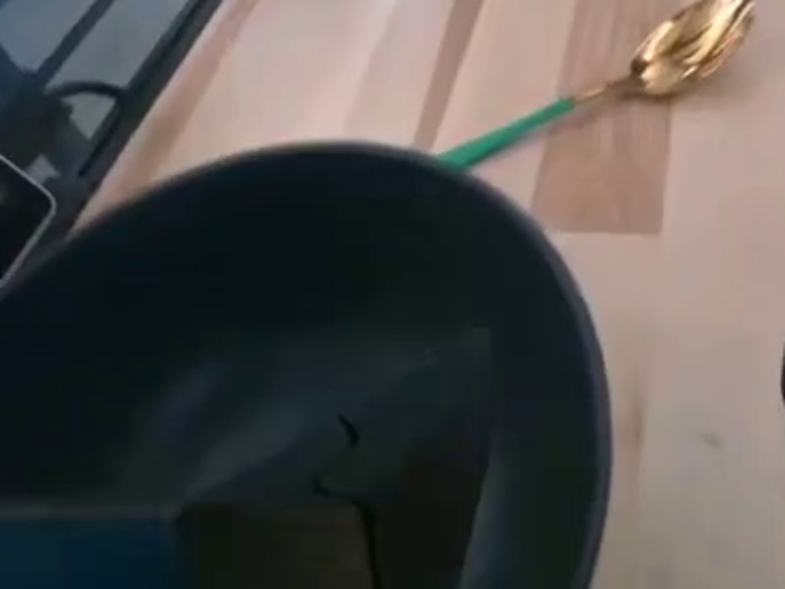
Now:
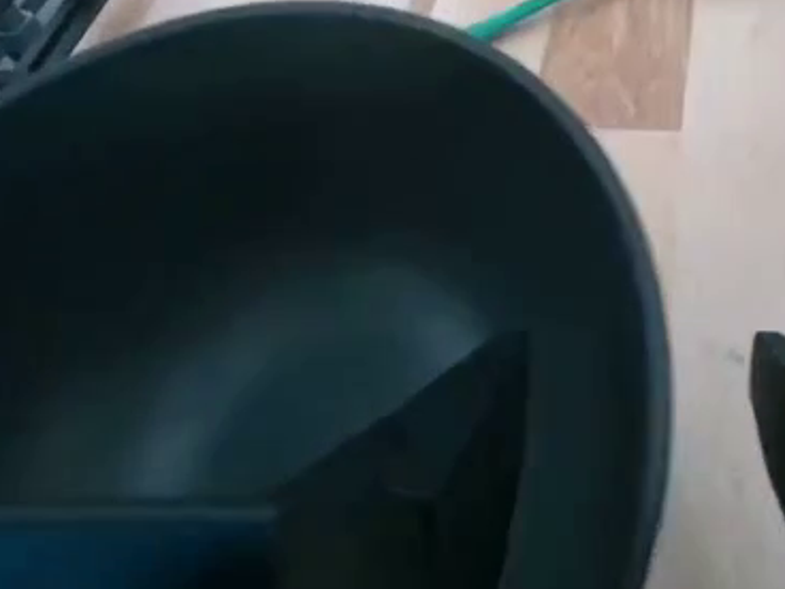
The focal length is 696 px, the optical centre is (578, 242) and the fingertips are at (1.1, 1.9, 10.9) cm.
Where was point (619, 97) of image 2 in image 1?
[606, 204]
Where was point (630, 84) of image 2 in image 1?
[615, 192]
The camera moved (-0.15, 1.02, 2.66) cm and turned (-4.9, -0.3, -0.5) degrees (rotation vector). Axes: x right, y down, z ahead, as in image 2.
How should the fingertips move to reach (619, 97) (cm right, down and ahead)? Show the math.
Match in image 1: (606, 204)
Lens distortion: small
Without the rotation = (606, 204) rotated by (4.9, 0.3, 0.5) degrees = (610, 144)
Parallax in y = 144 − 97 = 47 px
Pixels from centre = 144 − 242 = -98 px
Depth = (focal length × move down − pixels from centre × move ahead) / parallax = (696 × 1.02 − (-98) × 2.66) / 47 = (709.92 − (-260.68)) / 47 = 970.6 / 47 = 20.7 cm
Right of the camera = (x − centre x) × depth / focal length = (619 − 578) × 20.7 / 696 = 1.2 cm
Down from the camera = (y − centre y) × depth / focal length = (97 − 242) × 20.7 / 696 = -4.3 cm
From the fingertips = (right, down, depth) − fingertips = (1.2, -4.3, 20.7) − (1.1, 1.9, 10.9) = (0.1, -6.2, 9.8) cm
Between the fingers? no
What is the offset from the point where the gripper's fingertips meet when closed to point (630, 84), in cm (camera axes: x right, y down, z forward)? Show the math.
Match in image 1: (615, 192)
Lens distortion: small
Without the rotation = (615, 192) rotated by (4.9, 0.3, 0.5) degrees = (620, 132)
Parallax in y = 132 − 84 = 48 px
Pixels from centre = 132 − 242 = -110 px
Depth = (focal length × move down − pixels from centre × move ahead) / parallax = (696 × 1.02 − (-110) × 2.66) / 48 = (709.92 − (-292.6)) / 48 = 1002.52 / 48 = 20.9 cm
Right of the camera = (x − centre x) × depth / focal length = (630 − 578) × 20.9 / 696 = 1.6 cm
Down from the camera = (y − centre y) × depth / focal length = (84 − 242) × 20.9 / 696 = -4.7 cm
From the fingertips = (right, down, depth) − fingertips = (1.6, -4.7, 20.9) − (1.1, 1.9, 10.9) = (0.5, -6.6, 10.0) cm
Between the fingers? no
